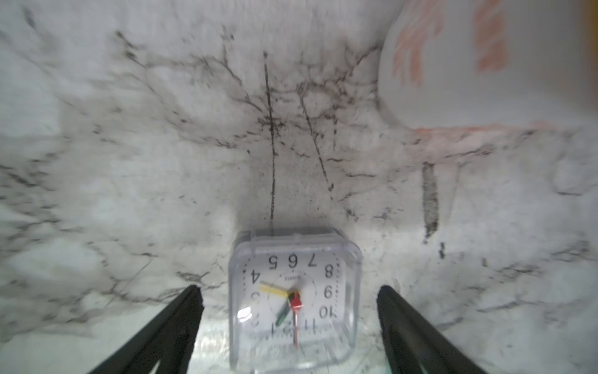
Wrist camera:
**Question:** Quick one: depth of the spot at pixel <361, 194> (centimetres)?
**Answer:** ~11.9 centimetres

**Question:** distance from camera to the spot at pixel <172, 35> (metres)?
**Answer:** ~0.105 metres

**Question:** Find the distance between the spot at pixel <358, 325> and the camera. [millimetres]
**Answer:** ~124 millimetres

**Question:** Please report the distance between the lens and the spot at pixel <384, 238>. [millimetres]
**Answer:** ~122 millimetres

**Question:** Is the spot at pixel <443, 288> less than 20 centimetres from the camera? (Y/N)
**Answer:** Y

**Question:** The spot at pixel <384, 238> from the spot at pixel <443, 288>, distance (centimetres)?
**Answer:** ~5.0 centimetres

